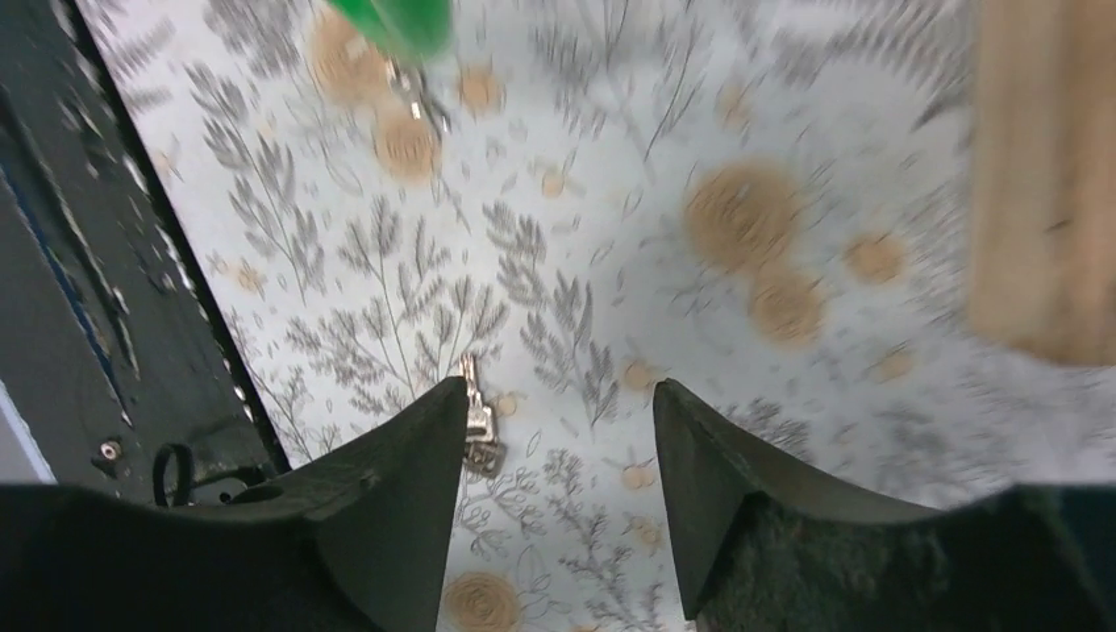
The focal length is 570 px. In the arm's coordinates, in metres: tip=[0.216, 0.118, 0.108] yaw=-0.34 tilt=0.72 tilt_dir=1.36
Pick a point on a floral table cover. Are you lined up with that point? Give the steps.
Floral table cover: pixel (675, 213)
Where the gripper would land if lowered straight down: (588, 329)
Gap right in the picture ≈ 0.036 m
Gap up in the picture ≈ 0.049 m
Picture right, in the arm's axes = (cos(yaw), sin(yaw)) = (cos(-0.34), sin(-0.34)) = (0.943, -0.333)
Picture up, in the arm's axes = (-sin(yaw), cos(yaw)) = (0.333, 0.943)
Move = gap right * picture right + gap up * picture up = 0.036 * (0.943, -0.333) + 0.049 * (0.333, 0.943) = (0.050, 0.034) m
New position = tip + move = (0.216, 0.118) + (0.050, 0.034) = (0.266, 0.152) m
Length of the move = sqrt(0.050^2 + 0.034^2) = 0.060 m
Lined up (within 0.02 m)? 0.060 >= 0.02, so no
